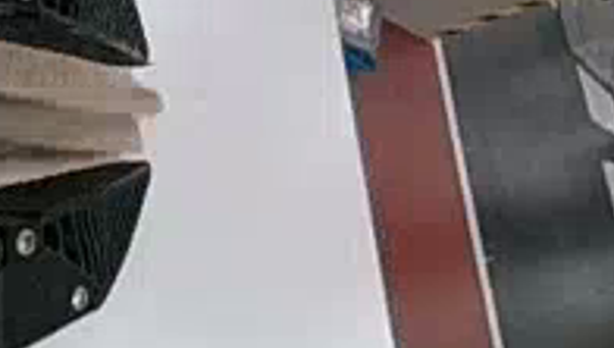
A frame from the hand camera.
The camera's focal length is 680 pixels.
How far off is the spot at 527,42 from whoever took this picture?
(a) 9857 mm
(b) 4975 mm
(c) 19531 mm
b

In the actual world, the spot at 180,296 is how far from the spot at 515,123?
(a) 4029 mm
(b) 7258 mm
a

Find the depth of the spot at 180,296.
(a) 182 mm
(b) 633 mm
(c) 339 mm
c

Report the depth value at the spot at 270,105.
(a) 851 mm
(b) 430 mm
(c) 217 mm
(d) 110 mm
b

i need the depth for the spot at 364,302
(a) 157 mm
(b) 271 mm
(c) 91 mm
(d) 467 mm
d

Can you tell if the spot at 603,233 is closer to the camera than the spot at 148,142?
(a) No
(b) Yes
a

